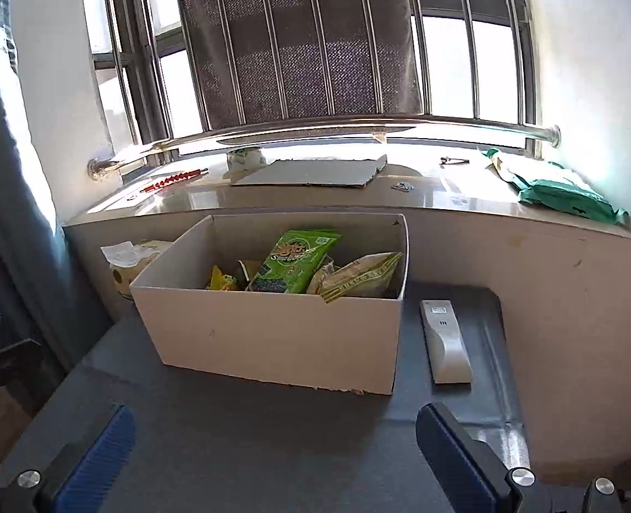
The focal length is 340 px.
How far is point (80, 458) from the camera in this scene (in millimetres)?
60

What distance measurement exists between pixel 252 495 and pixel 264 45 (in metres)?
0.967

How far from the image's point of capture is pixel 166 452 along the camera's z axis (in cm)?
26.9

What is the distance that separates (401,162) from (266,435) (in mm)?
627

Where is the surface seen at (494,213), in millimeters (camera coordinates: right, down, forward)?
(263, -70, 445)

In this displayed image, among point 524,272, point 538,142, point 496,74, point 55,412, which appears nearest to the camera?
point 55,412

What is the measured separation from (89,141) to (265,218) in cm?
66.9

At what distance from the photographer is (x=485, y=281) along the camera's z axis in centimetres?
48.9

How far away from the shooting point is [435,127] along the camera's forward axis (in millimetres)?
816

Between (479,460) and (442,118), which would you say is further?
(442,118)

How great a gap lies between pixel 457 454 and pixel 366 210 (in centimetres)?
42.9

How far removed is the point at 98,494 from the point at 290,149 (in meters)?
0.971

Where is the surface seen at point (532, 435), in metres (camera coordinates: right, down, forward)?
(0.554, 0.400, 0.618)

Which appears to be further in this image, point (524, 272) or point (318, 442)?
point (524, 272)

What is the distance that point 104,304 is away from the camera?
2.391 feet

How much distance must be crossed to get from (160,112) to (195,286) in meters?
0.868

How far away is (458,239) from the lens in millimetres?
473

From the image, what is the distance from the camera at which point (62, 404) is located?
1.040ft

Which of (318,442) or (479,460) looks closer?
(479,460)

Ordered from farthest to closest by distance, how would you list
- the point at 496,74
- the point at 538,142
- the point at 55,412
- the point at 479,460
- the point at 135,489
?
the point at 538,142
the point at 496,74
the point at 55,412
the point at 135,489
the point at 479,460

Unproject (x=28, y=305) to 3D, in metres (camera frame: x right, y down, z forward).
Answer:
(-0.645, 0.084, 0.559)

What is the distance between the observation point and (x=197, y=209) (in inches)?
22.01

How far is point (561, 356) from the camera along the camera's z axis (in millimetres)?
507
